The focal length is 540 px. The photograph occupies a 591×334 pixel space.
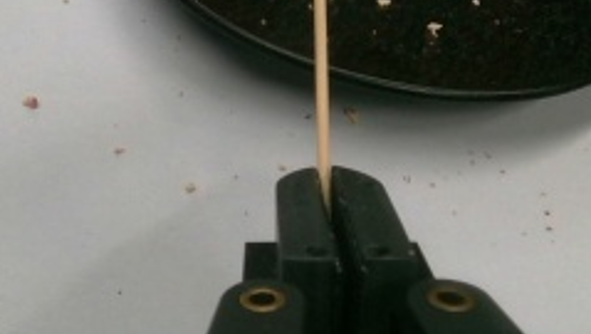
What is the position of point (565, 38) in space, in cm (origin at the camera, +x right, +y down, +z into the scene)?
(9.0, -4.3, 18.4)

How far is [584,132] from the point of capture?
18.2 centimetres

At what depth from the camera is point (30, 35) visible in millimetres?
172

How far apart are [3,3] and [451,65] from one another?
0.150m

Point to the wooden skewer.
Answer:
(320, 48)

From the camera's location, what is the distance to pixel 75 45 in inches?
6.80

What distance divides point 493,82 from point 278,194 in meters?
0.091

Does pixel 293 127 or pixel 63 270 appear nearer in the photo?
pixel 63 270

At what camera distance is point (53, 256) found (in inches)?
5.12

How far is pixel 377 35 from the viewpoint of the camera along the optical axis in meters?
0.178

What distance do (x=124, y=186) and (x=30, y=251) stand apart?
0.095ft

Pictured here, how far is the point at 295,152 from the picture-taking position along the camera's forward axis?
0.160m

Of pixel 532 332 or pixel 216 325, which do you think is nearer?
pixel 216 325

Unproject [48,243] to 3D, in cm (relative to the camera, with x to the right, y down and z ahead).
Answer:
(-6.2, 1.9, 13.2)

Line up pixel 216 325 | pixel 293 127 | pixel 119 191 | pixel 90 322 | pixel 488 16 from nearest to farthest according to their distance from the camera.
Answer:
pixel 216 325
pixel 90 322
pixel 119 191
pixel 293 127
pixel 488 16

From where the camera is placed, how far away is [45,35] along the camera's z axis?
6.83 inches

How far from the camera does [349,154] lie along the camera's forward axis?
0.163 m
